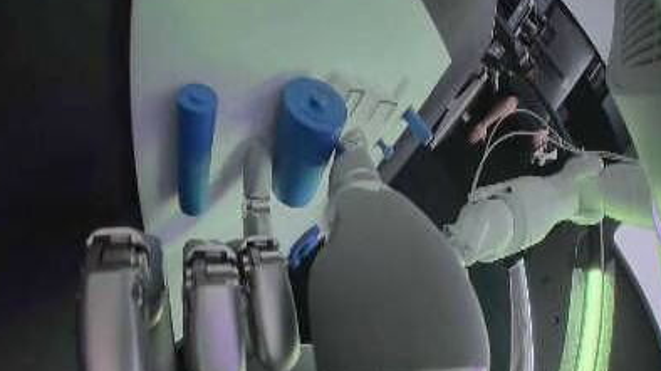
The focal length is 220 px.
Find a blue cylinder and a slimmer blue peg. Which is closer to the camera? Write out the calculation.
Blue cylinder: pixel (304, 140), depth ≈ 10.8 cm
Slimmer blue peg: pixel (195, 145), depth ≈ 7.3 cm
Depths: 7.3 < 10.8
Closer to the camera: slimmer blue peg
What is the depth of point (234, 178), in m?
0.132
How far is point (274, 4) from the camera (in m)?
0.072
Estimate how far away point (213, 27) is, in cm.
6.4
